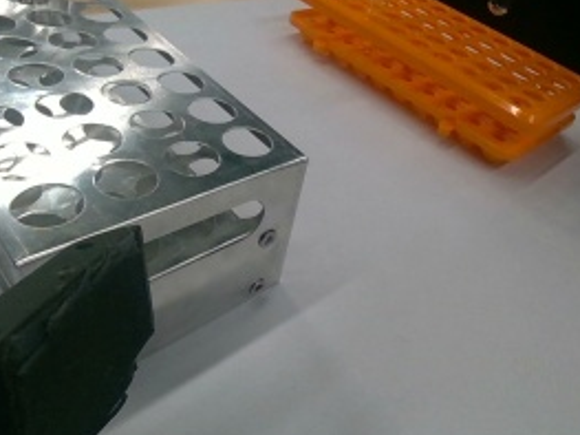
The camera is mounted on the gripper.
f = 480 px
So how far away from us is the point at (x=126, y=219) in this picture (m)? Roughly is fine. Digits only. 0.14
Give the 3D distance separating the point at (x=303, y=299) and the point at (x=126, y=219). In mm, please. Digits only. 102
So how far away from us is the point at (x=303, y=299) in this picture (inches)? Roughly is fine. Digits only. 9
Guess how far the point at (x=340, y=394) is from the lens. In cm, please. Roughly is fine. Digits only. 19
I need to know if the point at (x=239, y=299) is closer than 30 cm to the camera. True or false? true
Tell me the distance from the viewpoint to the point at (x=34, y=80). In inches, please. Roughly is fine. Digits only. 7
